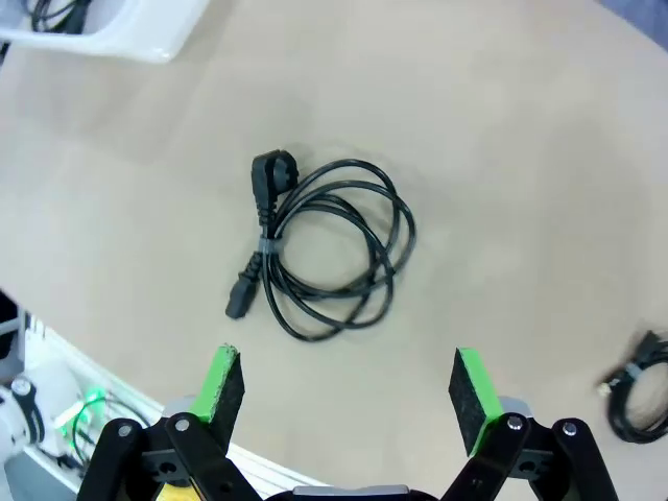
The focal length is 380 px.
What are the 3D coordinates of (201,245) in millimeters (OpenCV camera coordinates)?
(-128, -14, 348)

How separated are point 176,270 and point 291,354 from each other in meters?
0.141

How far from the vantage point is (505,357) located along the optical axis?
12.65 inches

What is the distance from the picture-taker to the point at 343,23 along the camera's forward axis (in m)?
0.303

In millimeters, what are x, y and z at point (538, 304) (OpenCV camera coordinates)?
(187, 41, 312)

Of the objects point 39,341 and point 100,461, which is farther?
point 39,341

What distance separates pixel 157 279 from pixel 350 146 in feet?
0.763

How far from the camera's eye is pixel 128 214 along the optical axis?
0.355 m

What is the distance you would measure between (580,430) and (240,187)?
12.55 inches

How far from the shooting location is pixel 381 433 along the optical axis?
346mm

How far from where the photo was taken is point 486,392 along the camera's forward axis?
10.6cm

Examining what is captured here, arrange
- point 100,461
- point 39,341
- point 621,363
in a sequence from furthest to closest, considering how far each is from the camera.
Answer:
point 39,341, point 621,363, point 100,461

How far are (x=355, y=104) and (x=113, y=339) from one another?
36.3cm

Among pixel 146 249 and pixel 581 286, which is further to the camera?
pixel 146 249

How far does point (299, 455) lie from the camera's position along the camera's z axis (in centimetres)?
36.1

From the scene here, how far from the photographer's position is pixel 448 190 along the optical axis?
31.2cm

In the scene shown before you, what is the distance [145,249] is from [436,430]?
34.7 centimetres

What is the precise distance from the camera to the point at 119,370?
38.1 cm

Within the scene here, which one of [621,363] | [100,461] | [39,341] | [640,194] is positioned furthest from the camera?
[39,341]

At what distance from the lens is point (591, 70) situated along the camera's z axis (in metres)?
0.275

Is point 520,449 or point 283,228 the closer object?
point 520,449

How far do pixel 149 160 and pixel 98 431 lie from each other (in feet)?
1.799

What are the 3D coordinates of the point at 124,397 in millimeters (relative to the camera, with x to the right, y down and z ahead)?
(-368, 240, 560)
